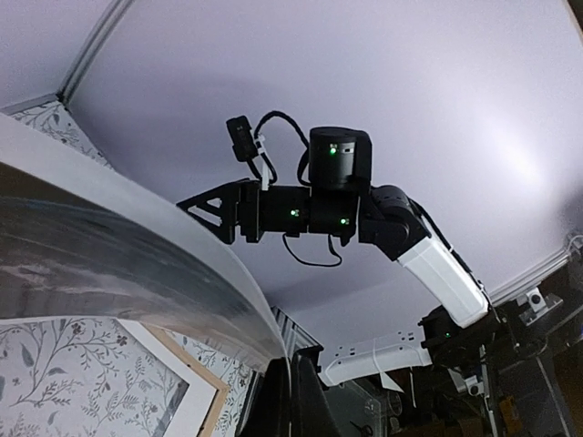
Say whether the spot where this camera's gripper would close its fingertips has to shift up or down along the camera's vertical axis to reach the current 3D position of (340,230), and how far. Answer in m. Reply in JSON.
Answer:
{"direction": "up", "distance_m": 0.032}

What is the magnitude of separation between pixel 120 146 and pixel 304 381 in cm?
67.2

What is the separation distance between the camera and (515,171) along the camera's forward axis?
0.50 metres

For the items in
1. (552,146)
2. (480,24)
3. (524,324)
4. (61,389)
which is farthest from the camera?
(524,324)

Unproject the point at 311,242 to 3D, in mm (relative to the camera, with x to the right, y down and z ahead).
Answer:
(48, 59, 644)

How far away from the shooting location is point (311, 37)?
46.1 cm

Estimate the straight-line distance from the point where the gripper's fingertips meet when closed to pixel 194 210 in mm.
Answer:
302

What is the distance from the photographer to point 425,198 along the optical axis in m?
0.56

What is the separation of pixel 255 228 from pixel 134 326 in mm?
272

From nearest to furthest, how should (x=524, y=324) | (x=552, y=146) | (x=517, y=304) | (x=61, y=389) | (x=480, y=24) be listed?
1. (x=61, y=389)
2. (x=480, y=24)
3. (x=552, y=146)
4. (x=524, y=324)
5. (x=517, y=304)

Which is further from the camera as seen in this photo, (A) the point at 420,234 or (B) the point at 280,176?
(B) the point at 280,176

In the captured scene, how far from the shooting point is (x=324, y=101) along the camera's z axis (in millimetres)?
510

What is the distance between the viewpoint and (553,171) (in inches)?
19.00

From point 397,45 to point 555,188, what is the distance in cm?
45.4

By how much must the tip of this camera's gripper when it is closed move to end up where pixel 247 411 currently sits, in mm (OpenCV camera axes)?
(-79, 320, 409)

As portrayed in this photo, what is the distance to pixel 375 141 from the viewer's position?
532 millimetres

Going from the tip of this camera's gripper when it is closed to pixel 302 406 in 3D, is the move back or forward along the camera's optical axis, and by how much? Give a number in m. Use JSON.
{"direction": "back", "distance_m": 0.028}

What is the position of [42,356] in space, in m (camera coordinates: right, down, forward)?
(-0.323, 0.186, 0.288)

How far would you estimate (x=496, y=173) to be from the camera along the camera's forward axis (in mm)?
514

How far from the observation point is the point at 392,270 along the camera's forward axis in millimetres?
646

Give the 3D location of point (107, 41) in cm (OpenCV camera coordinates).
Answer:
(-38.0, -36.2, 50.4)

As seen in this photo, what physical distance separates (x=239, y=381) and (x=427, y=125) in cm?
58.9

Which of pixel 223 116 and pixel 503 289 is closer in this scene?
pixel 223 116

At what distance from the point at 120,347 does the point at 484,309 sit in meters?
0.54

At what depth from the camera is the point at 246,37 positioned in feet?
1.56

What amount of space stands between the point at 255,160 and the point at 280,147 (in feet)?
0.65
